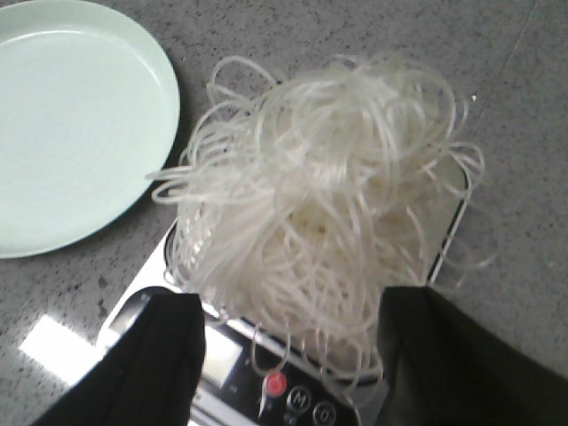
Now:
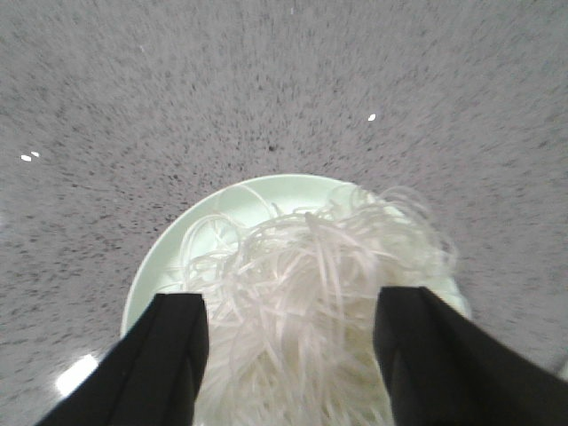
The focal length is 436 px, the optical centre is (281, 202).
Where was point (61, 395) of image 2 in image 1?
out of view
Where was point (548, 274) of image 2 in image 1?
[258, 41]
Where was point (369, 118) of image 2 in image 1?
out of view
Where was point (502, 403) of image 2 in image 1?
on the gripper
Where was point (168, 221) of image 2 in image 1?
out of view
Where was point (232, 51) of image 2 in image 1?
out of view
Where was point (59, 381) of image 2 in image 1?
out of view
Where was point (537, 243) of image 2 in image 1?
[250, 19]
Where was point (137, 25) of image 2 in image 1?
out of view
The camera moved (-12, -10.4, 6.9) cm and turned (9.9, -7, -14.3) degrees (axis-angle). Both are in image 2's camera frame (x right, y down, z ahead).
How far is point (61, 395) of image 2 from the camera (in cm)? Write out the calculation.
Same point in image 1: out of view, so can't triangulate
Estimated depth: about 23.2 cm
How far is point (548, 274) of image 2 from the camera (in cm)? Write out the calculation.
Same point in image 1: (258, 41)
Lens distortion: small
Without the rotation = (258, 41) rotated by (-9.9, 7, 14.3) degrees = (341, 127)
Parallax in x = 341 - 548 = -207 px
Pixels from centre = 341 - 281 = 60 px
Depth = (focal length * move right - pixels from centre * move ahead) / parallax = (436 * (-12) - 60 * 6.9) / (-207) = (-5232 - 414) / (-207) = -5646 / (-207) = 27.3 cm
